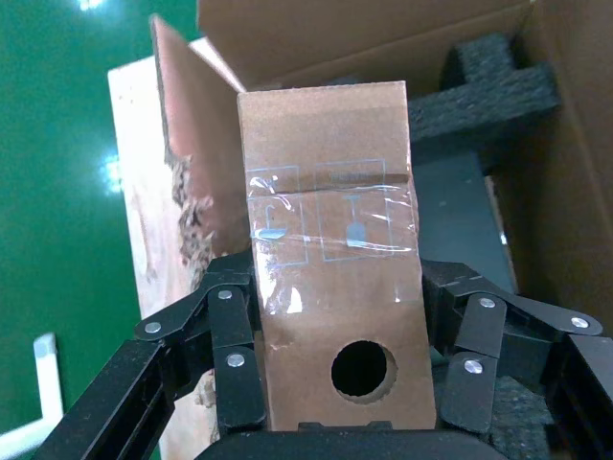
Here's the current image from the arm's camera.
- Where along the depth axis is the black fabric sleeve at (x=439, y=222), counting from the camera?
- Not in frame
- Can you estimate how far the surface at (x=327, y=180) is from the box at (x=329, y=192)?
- Around 0.4 cm
